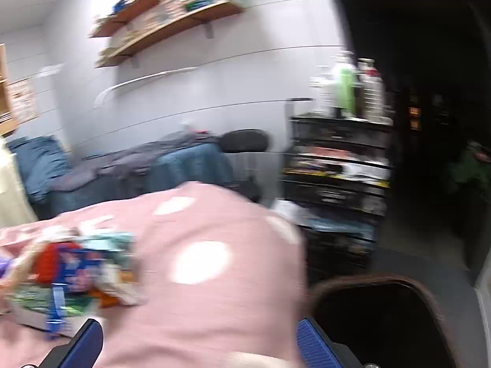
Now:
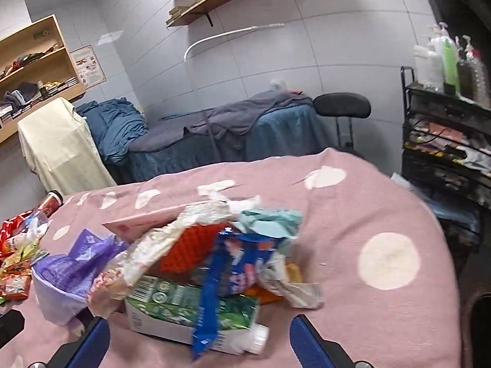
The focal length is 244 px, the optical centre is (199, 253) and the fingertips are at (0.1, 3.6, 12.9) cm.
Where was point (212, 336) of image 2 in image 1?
[58, 322]
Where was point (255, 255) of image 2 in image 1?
[84, 263]
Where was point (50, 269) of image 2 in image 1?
out of view
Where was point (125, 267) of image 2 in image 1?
[8, 274]
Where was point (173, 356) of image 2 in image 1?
[35, 339]
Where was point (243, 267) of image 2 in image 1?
[76, 272]
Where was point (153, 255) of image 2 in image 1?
[19, 264]
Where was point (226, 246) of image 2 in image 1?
[61, 256]
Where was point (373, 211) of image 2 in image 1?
[198, 227]
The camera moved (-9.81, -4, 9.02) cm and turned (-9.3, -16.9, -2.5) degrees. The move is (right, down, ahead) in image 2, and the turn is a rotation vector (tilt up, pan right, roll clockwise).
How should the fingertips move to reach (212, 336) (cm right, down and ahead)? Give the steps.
Match in image 1: (58, 322)
Lens distortion: too large to triangulate
Estimated depth ≈ 20.0 cm
Right of the camera ≈ 1.1 cm
Down from the camera ≈ 7.1 cm
From the fingertips = (right, down, depth) - fingertips = (1.1, 7.1, 20.0) - (0.1, 3.6, 12.9) = (1.0, 3.5, 7.1) cm
Between the fingers? no
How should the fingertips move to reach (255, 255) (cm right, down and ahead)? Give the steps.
Match in image 1: (84, 263)
Lens distortion: too large to triangulate
Estimated depth ≈ 20.5 cm
Right of the camera = (x - centre x) * depth / focal length = (255 - 199) * 20.5 / 244 = 4.7 cm
Down from the camera = (y - centre y) * depth / focal length = (255 - 253) * 20.5 / 244 = 0.2 cm
From the fingertips = (right, down, depth) - fingertips = (4.7, 0.2, 20.5) - (0.1, 3.6, 12.9) = (4.6, -3.4, 7.6) cm
Between the fingers? no
